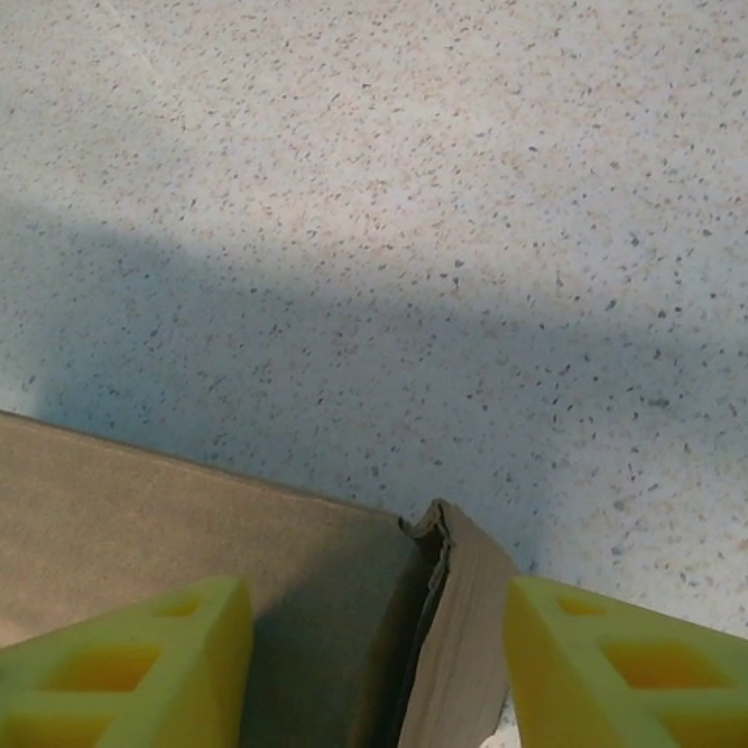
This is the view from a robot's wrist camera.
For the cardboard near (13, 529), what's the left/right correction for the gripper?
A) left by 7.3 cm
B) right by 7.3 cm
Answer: A
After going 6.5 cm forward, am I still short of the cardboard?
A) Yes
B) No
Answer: B
